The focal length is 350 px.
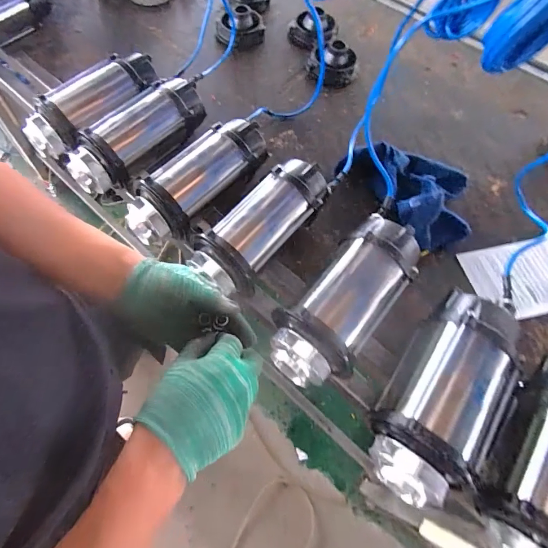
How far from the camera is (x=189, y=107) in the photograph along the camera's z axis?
2.250 ft

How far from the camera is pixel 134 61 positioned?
70.0cm

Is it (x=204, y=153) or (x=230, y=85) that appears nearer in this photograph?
(x=204, y=153)

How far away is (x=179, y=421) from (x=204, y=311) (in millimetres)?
125

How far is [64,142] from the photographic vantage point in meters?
0.639

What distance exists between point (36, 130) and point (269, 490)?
136.9 cm

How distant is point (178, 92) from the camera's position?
0.672 m

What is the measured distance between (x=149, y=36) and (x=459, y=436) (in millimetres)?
1130

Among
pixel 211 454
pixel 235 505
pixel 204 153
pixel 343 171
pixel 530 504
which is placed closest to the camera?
pixel 211 454

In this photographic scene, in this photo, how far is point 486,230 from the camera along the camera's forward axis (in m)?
0.824

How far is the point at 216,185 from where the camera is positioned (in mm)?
635

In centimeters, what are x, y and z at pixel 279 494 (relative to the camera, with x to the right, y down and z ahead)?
(0.1, 75.3, 138.3)

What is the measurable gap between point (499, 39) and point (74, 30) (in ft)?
3.552

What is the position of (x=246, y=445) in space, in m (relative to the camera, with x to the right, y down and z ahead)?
(-0.113, 0.609, 1.395)

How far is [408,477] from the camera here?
20.44 inches

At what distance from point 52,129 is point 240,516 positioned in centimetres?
128.9

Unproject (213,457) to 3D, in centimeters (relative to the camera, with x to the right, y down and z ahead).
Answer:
(-5.8, 16.3, 34.6)

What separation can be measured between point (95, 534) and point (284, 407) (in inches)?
47.17

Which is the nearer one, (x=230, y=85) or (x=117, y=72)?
(x=117, y=72)

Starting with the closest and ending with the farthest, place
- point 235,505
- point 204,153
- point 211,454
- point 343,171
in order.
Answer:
point 211,454, point 204,153, point 343,171, point 235,505

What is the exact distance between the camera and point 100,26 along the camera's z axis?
92.0 centimetres

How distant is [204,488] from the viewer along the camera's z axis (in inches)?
52.91

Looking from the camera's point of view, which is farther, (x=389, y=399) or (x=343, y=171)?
(x=343, y=171)
